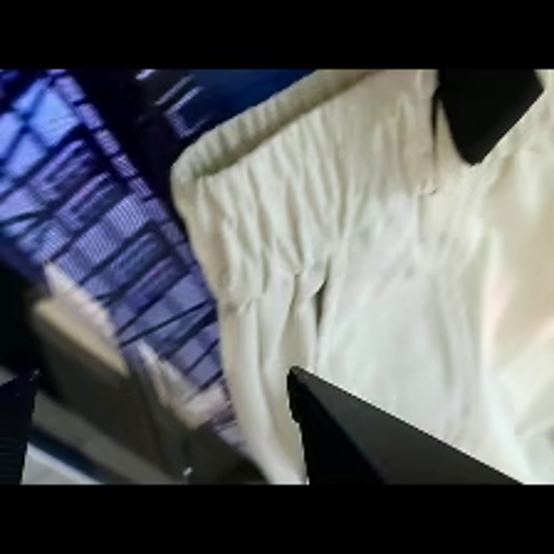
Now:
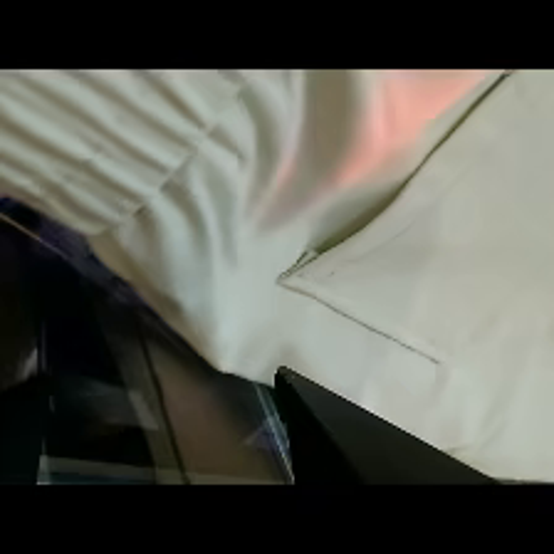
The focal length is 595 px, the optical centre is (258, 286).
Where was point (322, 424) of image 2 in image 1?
on the gripper
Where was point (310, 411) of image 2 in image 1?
on the gripper
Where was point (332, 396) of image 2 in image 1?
on the gripper
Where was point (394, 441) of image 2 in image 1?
on the gripper
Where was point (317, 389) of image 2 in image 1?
on the gripper
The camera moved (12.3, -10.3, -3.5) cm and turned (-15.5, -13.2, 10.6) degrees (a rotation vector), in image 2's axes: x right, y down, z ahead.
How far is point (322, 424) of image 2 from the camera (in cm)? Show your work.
In image 1: it moves with the camera, so can't triangulate
Depth ≈ 12.9 cm
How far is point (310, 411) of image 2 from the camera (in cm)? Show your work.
In image 1: it moves with the camera, so can't triangulate
Depth ≈ 13.6 cm
